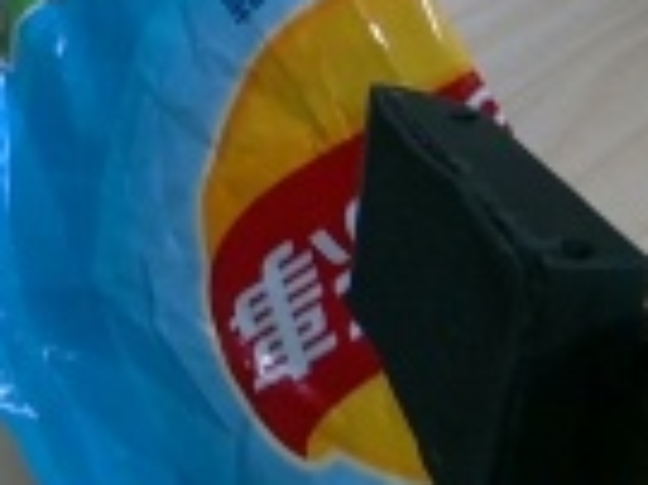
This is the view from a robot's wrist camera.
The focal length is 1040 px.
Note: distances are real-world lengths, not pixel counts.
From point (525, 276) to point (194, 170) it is 0.095 meters.
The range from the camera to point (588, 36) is 0.284 meters.
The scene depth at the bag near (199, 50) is 0.166 meters.
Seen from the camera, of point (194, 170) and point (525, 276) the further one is point (194, 170).
